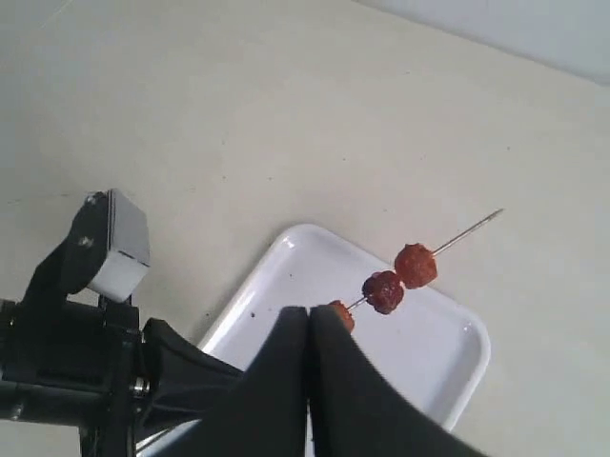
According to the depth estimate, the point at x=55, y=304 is 0.233 metres from the camera.
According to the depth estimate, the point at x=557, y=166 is 0.389 metres from the camera.
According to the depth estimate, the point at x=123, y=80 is 0.608 metres from the camera.
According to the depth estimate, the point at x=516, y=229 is 0.374 metres from the camera.
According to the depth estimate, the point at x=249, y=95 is 0.529 metres from the camera.
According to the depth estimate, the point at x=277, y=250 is 0.417 metres from the camera.
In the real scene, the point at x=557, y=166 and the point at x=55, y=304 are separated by 0.374 metres, point to point.
